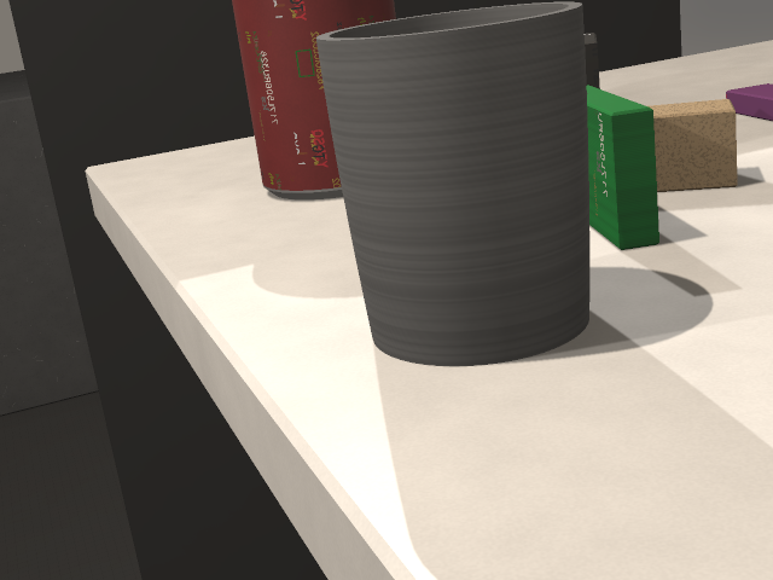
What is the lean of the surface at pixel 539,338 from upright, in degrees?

4°.

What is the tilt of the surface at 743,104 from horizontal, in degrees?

90°.

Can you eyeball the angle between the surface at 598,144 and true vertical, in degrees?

0°.

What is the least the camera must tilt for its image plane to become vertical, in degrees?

18°.

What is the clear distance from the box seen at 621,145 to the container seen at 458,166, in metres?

0.036 m.

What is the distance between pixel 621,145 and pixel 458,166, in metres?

0.094 m.

